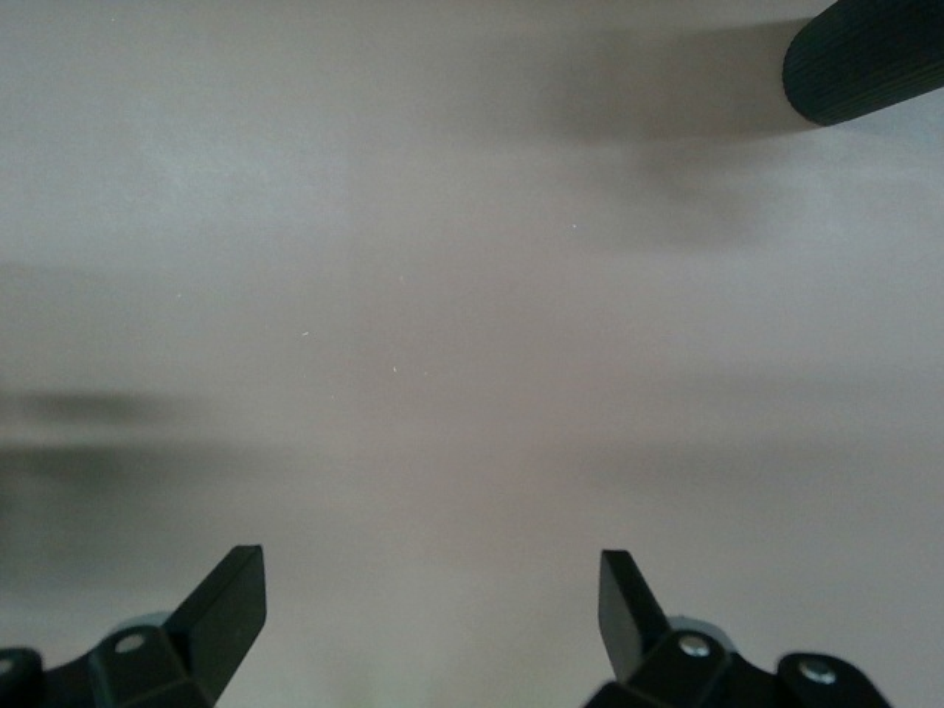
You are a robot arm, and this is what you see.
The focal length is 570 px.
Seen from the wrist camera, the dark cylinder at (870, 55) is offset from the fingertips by 0.284 m to the right.
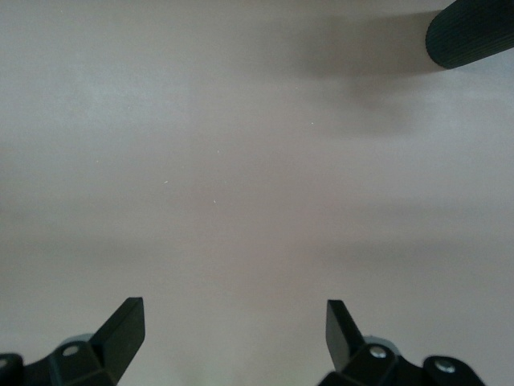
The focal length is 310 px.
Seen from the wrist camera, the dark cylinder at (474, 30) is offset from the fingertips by 0.284 m to the right.
